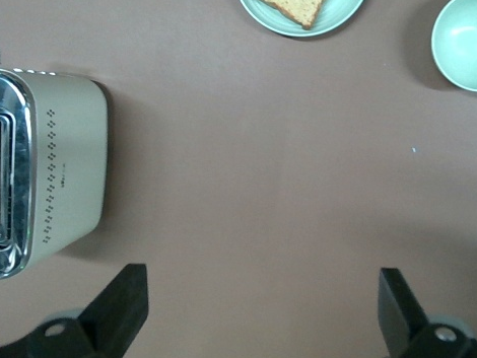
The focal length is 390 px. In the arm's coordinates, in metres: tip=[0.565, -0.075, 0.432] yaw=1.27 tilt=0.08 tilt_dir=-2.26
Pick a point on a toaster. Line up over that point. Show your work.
Toaster: pixel (33, 126)
Spot straight below the gripper: (303, 164)
Gap right in the picture ≈ -0.308 m
Gap up in the picture ≈ 0.068 m
Picture right, in the arm's axes = (cos(yaw), sin(yaw)) = (cos(1.27), sin(1.27)) = (0.296, 0.955)
Picture up, in the arm's axes = (-sin(yaw), cos(yaw)) = (-0.955, 0.296)
Move = gap right × picture right + gap up × picture up = -0.308 × (0.296, 0.955) + 0.068 × (-0.955, 0.296) = (-0.156, -0.274) m
Target = tip + move = (0.565, -0.075) + (-0.156, -0.274) = (0.409, -0.349) m
Distance to move = √((-0.156)² + (-0.274)²) = 0.315 m
Lined up to begin with (within 0.02 m)? 0.315 ≥ 0.02, so no
